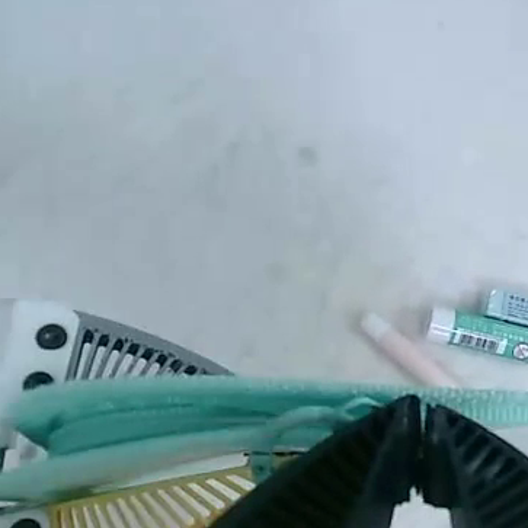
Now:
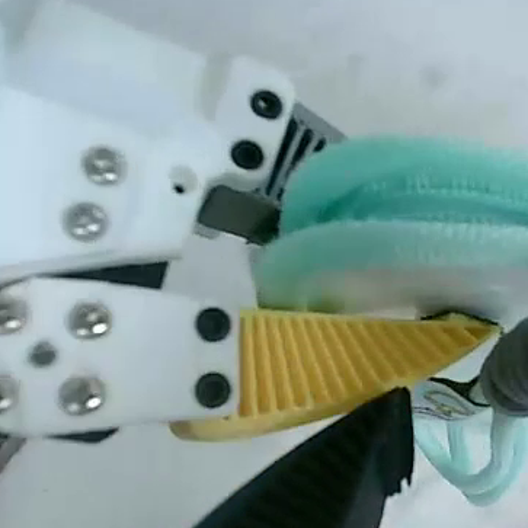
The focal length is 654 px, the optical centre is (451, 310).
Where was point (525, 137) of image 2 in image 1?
[404, 208]
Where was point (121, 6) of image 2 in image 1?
[3, 129]
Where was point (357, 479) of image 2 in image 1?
on the gripper
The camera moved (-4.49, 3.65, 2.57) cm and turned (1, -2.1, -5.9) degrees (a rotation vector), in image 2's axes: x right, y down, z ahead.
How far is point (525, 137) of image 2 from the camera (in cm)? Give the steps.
Same point in image 1: (404, 208)
Lens distortion: small
Without the rotation = (404, 208) rotated by (-1, 2.1, 5.9) degrees = (438, 217)
Shift in x = 438 − 525 = -87 px
Pixels from centre = 438 − 451 = -13 px
Depth = (focal length × move right − pixels from centre × move ahead) / shift = (654 × (-4.49) − (-13) × 2.57) / (-87) = (-2936.46 − (-33.41)) / (-87) = -2903.05 / (-87) = 33.4 cm
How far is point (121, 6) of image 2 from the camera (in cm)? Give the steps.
Same point in image 1: (3, 129)
Lens distortion: small
Without the rotation = (3, 129) rotated by (-1, 2.1, 5.9) degrees = (59, 103)
Shift in y = 103 − 6 = 97 px
Pixels from centre = 103 − 310 = -207 px
Depth = (focal length × move down − pixels from centre × move ahead) / shift = (654 × 3.65 − (-207) × 2.57) / 97 = (2387.1 − (-531.99)) / 97 = 2919.09 / 97 = 30.1 cm
